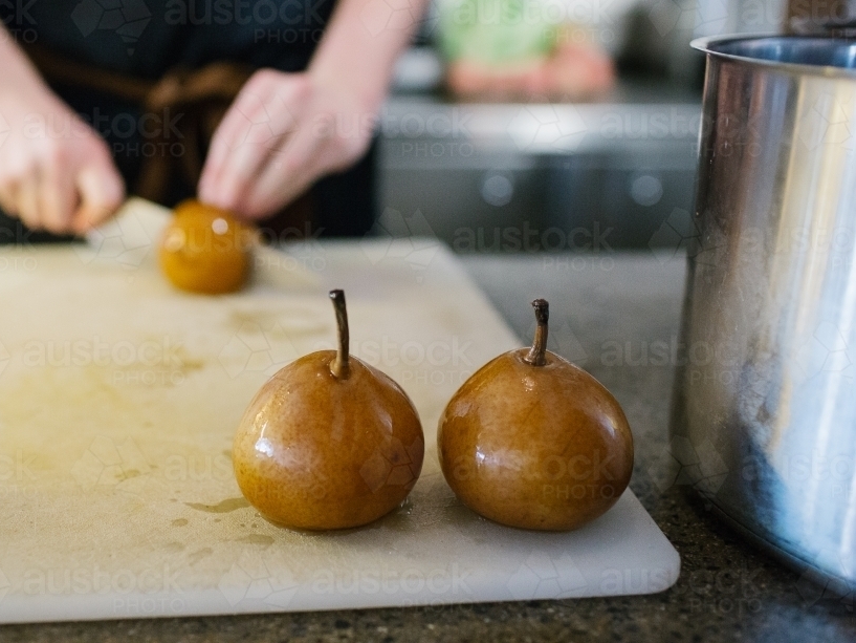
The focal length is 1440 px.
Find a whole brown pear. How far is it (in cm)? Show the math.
Pixel: (328, 442)
Edge pixels: (269, 519), (380, 372)
Apparent size = √((380 - 269)² + (519 - 372)²) = 184 px
Actual size ≈ 6.8 cm
Depth = focal length × actual size / apparent size = 1440 × 6.8 / 184 = 53.2 cm
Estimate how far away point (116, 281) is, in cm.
77.0
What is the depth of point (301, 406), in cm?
53.0
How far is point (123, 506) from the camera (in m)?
0.559
